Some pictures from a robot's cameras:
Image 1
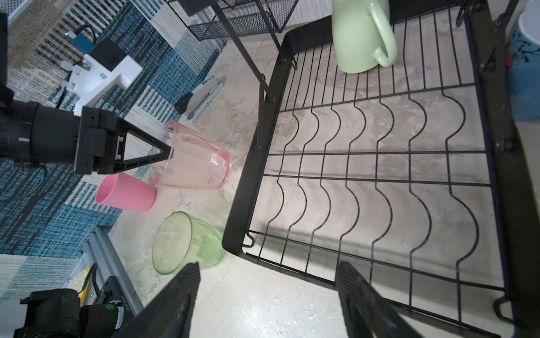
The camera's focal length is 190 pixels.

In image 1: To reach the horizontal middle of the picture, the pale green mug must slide left.
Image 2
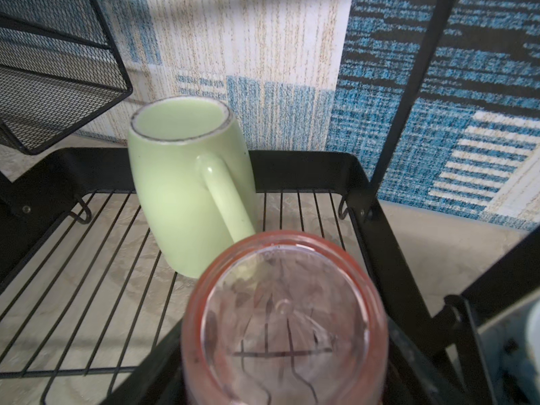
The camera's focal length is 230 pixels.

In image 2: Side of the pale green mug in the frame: left.
